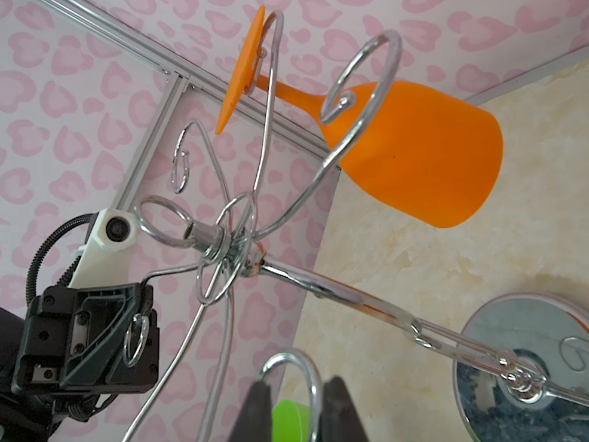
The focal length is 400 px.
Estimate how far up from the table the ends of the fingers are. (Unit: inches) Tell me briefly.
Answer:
To bring its tips level with the table, the hand must descend 12.9 in.
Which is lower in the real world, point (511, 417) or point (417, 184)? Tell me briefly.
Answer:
The one that's lower is point (511, 417).
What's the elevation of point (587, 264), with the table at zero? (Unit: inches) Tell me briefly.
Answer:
Measured up from the table, point (587, 264) is at 0.0 in.
